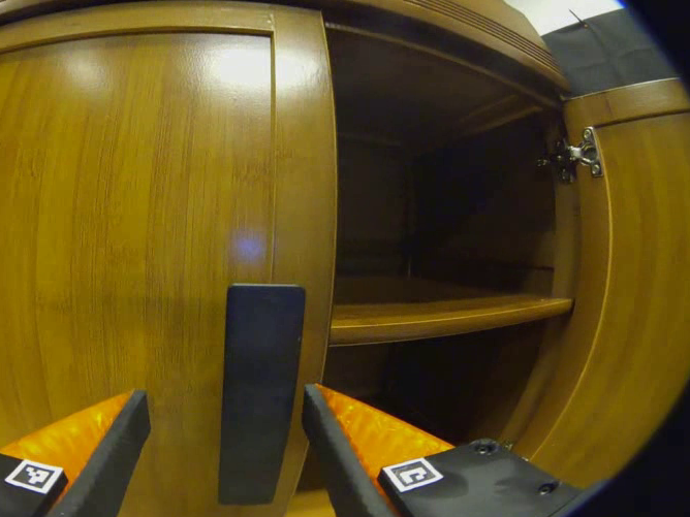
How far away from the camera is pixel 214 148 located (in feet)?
0.489

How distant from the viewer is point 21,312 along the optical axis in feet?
0.361

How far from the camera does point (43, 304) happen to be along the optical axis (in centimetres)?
11.6

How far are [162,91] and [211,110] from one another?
0.031 metres

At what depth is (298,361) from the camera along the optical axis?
0.135m

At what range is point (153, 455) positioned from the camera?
147 mm

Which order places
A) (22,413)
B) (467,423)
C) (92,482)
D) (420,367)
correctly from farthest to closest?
(420,367)
(467,423)
(22,413)
(92,482)

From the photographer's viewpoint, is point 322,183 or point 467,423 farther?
point 467,423

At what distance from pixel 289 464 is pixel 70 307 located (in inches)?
6.54

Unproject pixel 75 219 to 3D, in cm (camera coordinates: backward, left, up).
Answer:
(-12.2, 13.1, 2.2)

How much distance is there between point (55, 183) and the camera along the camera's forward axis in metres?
0.115

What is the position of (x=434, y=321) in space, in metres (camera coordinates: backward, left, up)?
(-0.224, -0.065, -0.048)

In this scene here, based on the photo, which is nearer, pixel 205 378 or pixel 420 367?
pixel 205 378

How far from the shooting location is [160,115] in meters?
0.136

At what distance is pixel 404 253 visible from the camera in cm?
60.8

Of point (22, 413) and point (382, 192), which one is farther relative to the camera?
point (382, 192)

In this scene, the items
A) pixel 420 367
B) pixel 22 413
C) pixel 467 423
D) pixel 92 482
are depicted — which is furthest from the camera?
pixel 420 367

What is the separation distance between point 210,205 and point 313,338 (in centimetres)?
9.7

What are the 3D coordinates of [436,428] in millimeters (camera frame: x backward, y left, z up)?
(-455, -175, -298)

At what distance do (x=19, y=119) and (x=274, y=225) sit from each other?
166 mm

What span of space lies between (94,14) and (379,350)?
0.670 m

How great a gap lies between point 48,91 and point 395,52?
0.252 meters

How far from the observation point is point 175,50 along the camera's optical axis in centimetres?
13.4
